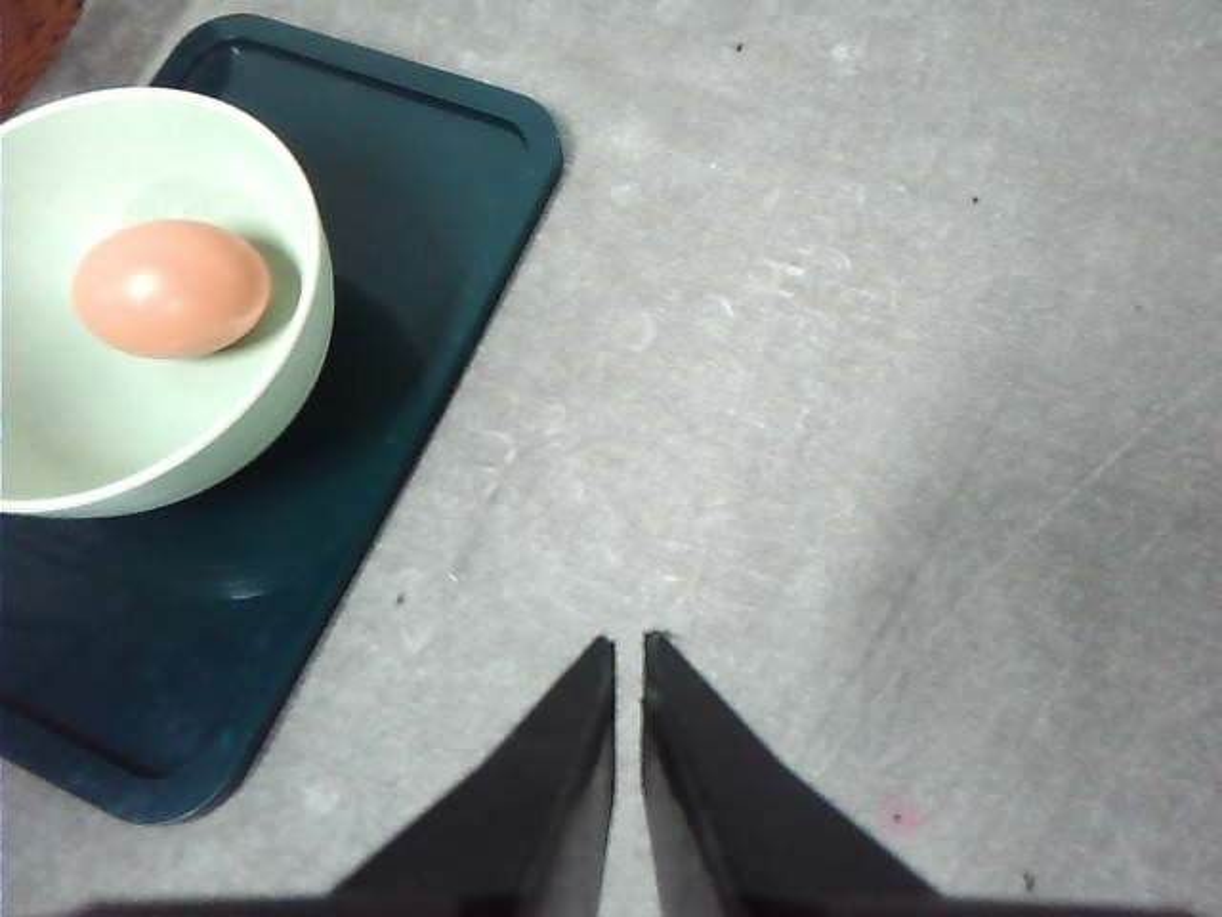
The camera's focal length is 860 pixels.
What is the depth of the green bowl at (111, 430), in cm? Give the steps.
Real size ~ 12.5 cm
Opposite edges: (167, 90), (167, 503)
Size in the image = 503 - 90 = 413 px
Distance from the camera = focal length * real size / size in the image = 860 * 12.5 / 413 = 26.0 cm
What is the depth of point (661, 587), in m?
0.266
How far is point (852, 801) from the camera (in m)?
0.243
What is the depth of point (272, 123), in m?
0.327
